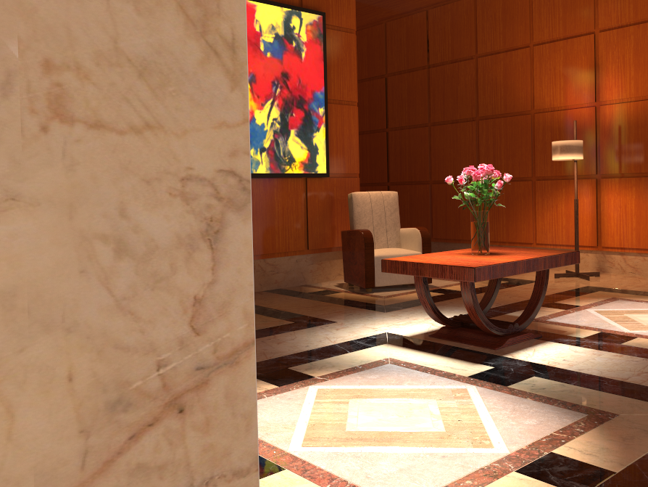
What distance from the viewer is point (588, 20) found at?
23.0 ft

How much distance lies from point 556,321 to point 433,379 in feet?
5.69

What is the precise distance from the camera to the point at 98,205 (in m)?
0.53

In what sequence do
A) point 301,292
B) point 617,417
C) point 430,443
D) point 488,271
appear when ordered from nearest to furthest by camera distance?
point 430,443 → point 617,417 → point 488,271 → point 301,292

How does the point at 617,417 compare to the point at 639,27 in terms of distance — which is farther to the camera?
the point at 639,27

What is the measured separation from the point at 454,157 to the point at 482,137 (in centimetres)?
51

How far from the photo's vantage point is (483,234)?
418 centimetres

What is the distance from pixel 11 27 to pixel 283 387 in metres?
2.92

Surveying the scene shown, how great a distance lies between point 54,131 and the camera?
19.7 inches

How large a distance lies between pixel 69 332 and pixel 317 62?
642 cm

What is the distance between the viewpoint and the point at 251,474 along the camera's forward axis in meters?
0.64

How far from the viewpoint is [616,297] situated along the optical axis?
5.60 meters

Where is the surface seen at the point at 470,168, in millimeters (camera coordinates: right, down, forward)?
(963, -490, 4191)

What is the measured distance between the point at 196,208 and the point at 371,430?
224 centimetres

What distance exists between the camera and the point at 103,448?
541mm

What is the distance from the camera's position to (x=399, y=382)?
3298 millimetres

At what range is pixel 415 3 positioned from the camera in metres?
8.91

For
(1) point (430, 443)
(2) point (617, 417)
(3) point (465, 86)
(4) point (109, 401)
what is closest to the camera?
(4) point (109, 401)

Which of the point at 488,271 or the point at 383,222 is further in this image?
the point at 383,222

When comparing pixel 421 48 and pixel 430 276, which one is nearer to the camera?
pixel 430 276

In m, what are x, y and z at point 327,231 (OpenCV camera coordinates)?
(0.04, -0.13, 6.92)

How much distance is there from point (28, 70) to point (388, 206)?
20.5 feet

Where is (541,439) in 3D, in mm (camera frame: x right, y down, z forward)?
(839, 752, 2515)
